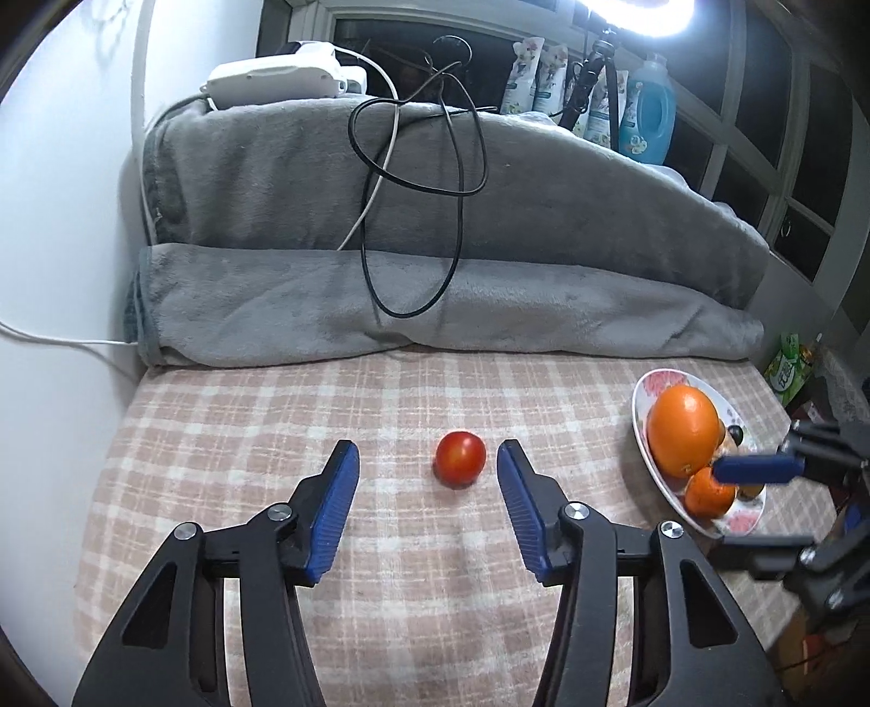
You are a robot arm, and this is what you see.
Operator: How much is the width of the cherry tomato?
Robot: 1.2 inches
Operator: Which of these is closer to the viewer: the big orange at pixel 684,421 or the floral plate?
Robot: the big orange
